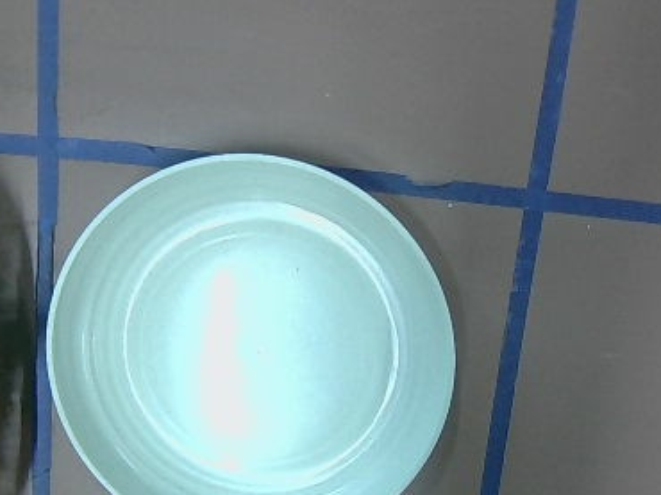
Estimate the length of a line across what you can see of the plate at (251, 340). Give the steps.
Real span ~ 19.6 cm
Edge pixels: (47, 352), (452, 352)
Span in the image = 452 - 47 = 405 px
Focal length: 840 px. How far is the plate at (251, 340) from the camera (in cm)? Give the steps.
Depth = focal length * real span / span in the image = 840 * 19.6 / 405 = 40.7 cm
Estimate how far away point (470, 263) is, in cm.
41.6
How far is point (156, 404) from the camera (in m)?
0.43
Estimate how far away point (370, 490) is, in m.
0.43
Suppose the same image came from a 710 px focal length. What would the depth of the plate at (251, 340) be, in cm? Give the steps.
Depth = focal length * real span / span in the image = 710 * 19.6 / 405 = 34.4 cm
